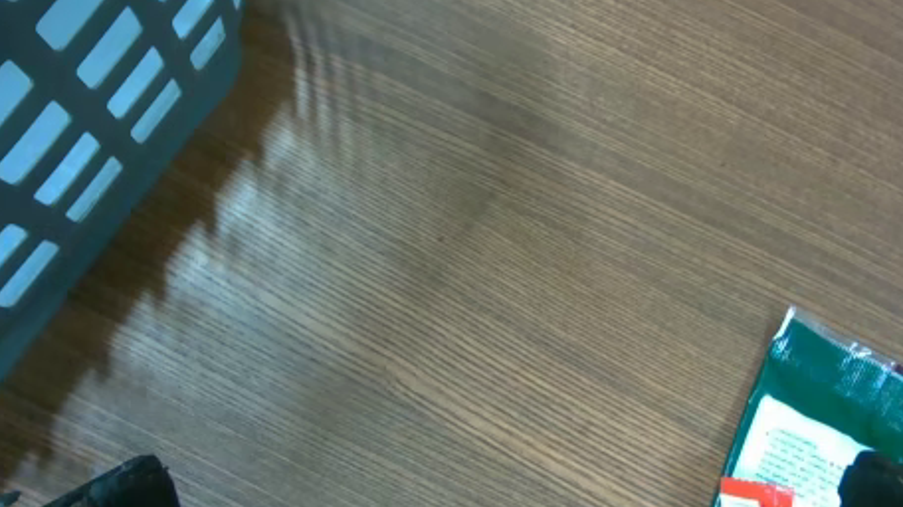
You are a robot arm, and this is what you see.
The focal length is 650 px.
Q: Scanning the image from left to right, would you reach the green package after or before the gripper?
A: after
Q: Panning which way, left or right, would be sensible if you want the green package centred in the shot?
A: right
